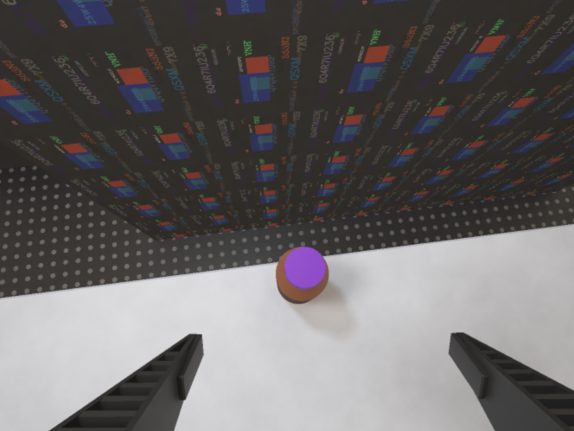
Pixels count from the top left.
[INFO] farther target (the bottle seen at (301,274), the surface at (73,292)): the surface at (73,292)
[INFO] lens-to-surface at (31,157) distance: 650 mm
[INFO] d_depth(the surface at (482,93), the surface at (36,7)): 260 mm
